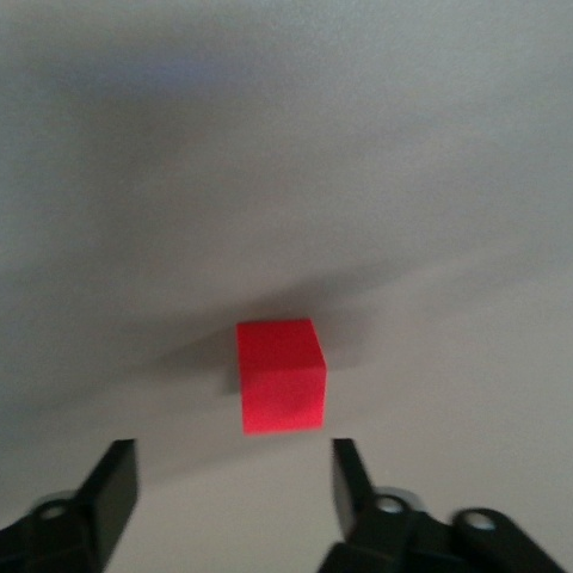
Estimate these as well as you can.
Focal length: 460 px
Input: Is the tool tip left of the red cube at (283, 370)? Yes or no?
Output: yes
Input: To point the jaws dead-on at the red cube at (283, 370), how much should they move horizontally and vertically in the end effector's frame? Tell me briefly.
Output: Shift 1.8 cm right and 2.5 cm up.
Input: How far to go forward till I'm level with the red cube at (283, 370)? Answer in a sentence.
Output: Ignoring sideways offset, the red cube at (283, 370) is ahead of the fingertips along the gripper's pointing direction by 2.0 cm.
